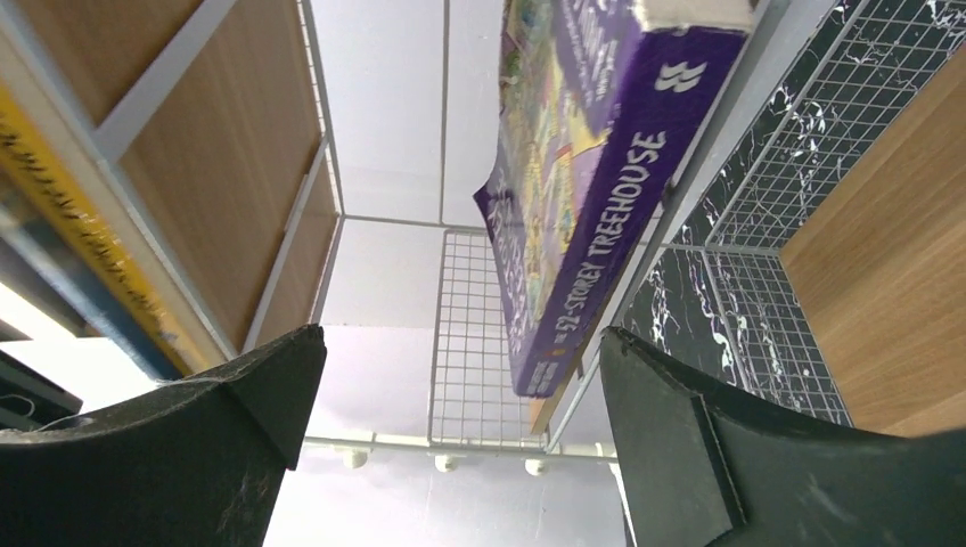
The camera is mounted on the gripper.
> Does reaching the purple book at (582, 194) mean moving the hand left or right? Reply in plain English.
Relative to the end effector, the purple book at (582, 194) falls on the right.
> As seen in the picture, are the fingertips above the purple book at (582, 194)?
No.
